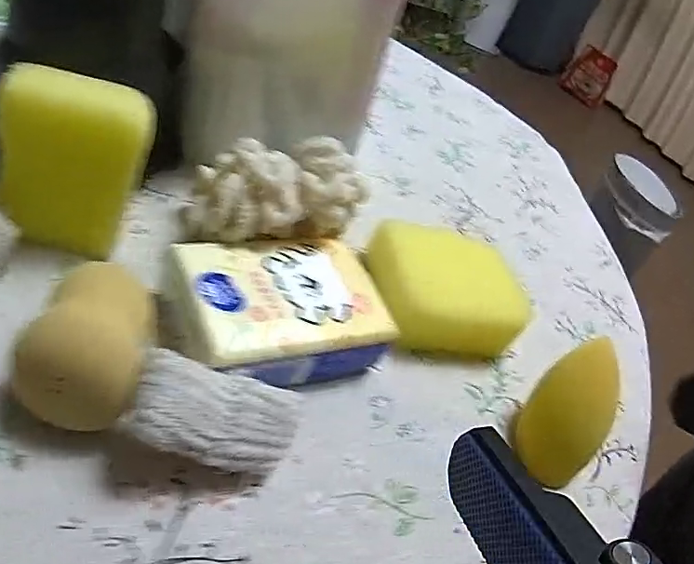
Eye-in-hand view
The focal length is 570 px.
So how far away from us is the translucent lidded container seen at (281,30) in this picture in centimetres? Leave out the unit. 23.4
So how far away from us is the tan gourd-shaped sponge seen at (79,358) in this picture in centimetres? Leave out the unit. 14.1
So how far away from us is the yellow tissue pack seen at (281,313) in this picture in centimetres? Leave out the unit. 19.3
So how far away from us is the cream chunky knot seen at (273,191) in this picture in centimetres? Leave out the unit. 20.3
